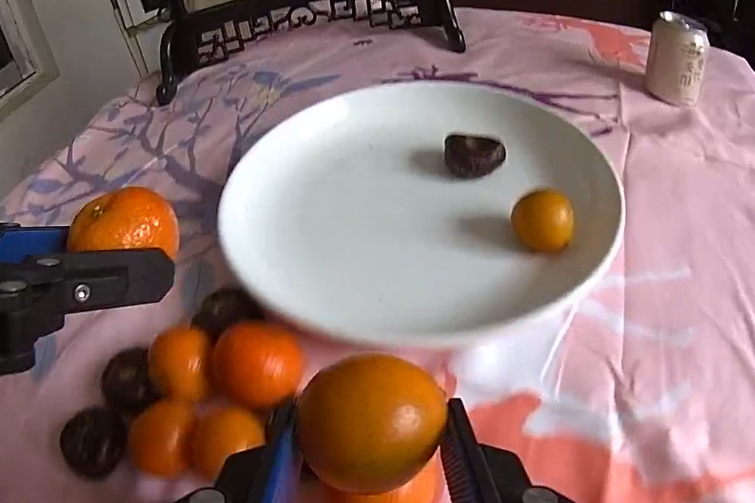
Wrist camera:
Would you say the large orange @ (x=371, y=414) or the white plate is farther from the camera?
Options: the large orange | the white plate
the white plate
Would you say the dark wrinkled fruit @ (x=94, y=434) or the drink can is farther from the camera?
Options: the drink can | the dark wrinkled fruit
the drink can
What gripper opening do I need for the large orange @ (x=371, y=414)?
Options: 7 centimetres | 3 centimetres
3 centimetres
